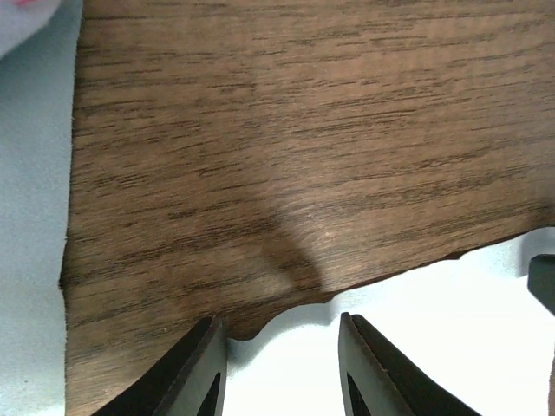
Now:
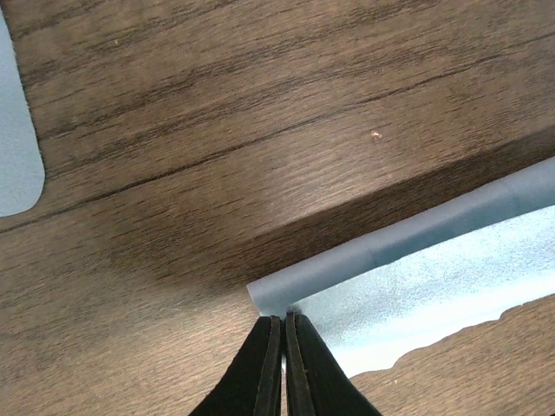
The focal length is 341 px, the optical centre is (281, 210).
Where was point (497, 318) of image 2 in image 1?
out of view
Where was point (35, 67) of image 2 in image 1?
[83, 349]
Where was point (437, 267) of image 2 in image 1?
out of view
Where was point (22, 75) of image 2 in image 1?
[68, 356]
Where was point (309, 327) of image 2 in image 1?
on the gripper
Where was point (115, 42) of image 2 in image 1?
[164, 330]
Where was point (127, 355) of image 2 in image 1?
out of view
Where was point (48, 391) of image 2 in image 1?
out of view
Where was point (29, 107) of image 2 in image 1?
[66, 381]
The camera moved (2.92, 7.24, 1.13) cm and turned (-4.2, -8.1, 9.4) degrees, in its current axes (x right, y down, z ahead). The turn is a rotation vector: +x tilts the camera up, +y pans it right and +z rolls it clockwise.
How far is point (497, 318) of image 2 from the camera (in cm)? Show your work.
Match in image 1: out of view, so can't triangulate
Depth by eye ≈ 13.8 cm
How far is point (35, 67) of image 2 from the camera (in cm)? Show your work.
Match in image 1: (83, 349)
Lens distortion: small
Without the rotation = (83, 349) rotated by (4.2, 8.1, -9.4) degrees = (168, 337)
Shift in y = 337 - 67 = 270 px
Pixels from centre = 337 - 210 = 127 px
Depth = (focal length × move down - pixels from centre × move ahead) / shift = (341 × 7.24 - 127 × 1.13) / 270 = (2468.84 - 143.51) / 270 = 2325.33 / 270 = 8.6 cm
